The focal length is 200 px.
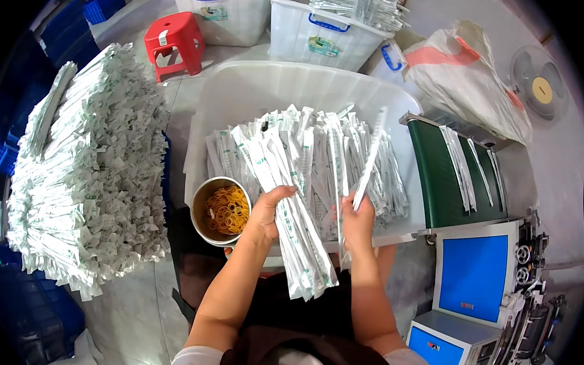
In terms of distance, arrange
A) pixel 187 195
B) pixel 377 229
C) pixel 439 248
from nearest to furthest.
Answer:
pixel 187 195 → pixel 377 229 → pixel 439 248

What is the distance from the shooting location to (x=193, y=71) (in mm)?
899

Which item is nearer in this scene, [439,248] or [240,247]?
[240,247]

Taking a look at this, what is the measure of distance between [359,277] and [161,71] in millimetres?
1286

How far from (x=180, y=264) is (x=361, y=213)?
0.371 meters

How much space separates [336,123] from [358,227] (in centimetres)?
19.8

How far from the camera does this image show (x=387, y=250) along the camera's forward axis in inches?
18.23

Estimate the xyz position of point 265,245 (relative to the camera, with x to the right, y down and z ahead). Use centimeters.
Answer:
(-4.5, 10.6, 32.9)

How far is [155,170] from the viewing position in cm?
53.2

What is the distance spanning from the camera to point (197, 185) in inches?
16.45

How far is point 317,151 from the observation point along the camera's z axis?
52.6 cm

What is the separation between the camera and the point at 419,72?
2.094 ft

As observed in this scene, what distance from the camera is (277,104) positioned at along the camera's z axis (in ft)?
2.316

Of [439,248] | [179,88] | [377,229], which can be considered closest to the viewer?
[377,229]

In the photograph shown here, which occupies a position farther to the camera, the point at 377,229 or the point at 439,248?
the point at 439,248

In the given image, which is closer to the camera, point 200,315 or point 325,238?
point 200,315

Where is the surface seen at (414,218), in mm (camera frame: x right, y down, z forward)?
(433, 119, 617)

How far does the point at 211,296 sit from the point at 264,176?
0.710ft

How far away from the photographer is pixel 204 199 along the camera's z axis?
429 mm

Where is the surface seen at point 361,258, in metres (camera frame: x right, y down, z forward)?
(0.115, 0.123, 0.302)

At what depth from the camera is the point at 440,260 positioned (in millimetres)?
749

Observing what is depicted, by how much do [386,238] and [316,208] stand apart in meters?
0.190

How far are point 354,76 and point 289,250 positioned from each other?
0.539 metres
